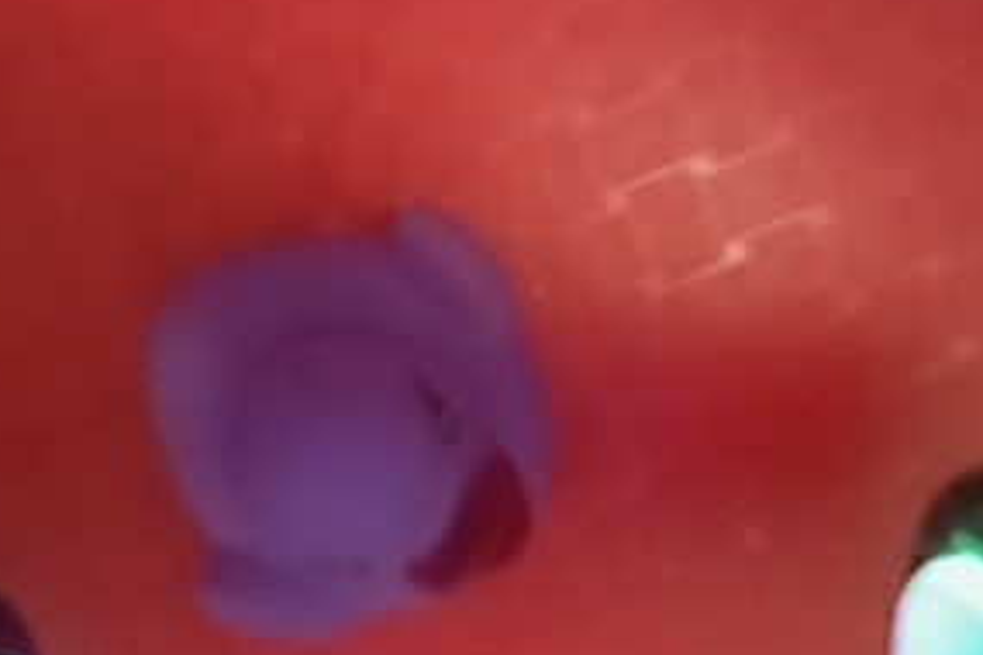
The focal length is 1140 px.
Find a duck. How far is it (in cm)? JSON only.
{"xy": [353, 422], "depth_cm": 10.1}
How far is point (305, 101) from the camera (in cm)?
10.5
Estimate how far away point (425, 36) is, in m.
0.105
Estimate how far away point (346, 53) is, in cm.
10.5
